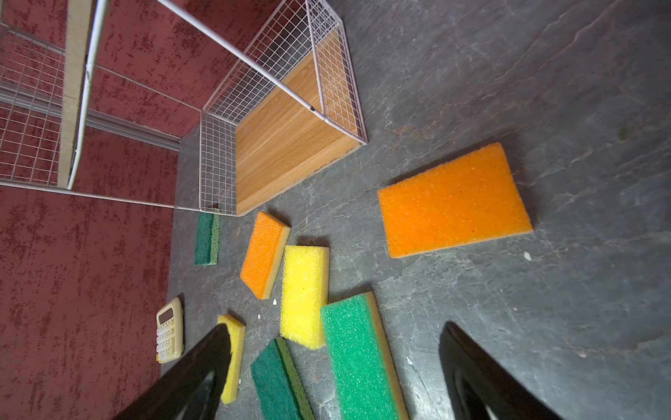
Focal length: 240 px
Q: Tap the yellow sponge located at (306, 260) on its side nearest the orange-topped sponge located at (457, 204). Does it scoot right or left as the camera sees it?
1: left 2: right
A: 1
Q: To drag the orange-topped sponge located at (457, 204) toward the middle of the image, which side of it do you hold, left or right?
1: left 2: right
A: 1
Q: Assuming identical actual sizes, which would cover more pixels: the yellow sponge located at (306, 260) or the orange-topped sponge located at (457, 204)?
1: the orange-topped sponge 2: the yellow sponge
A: 1
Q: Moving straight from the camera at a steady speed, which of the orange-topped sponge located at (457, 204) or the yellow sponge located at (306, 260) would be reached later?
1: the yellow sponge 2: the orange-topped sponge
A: 1
